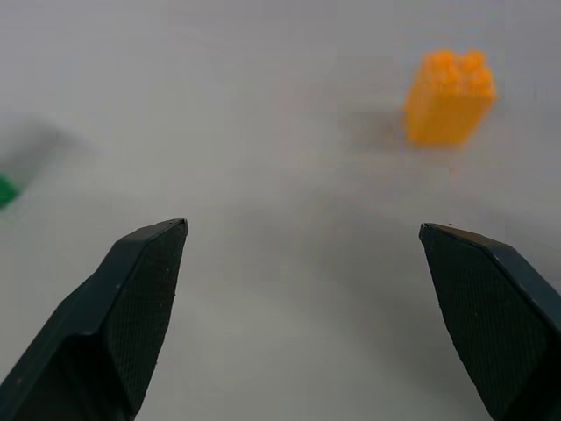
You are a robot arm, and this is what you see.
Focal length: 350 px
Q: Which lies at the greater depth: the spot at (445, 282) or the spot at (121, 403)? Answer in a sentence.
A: Between the spot at (445, 282) and the spot at (121, 403), the one lying at greater depth is the spot at (445, 282).
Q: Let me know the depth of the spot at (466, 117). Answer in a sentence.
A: From where the picture was taken, the spot at (466, 117) is about 7.0in away.
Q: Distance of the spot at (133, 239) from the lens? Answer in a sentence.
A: Relative to the camera, the spot at (133, 239) sits at a depth of 3.0in.
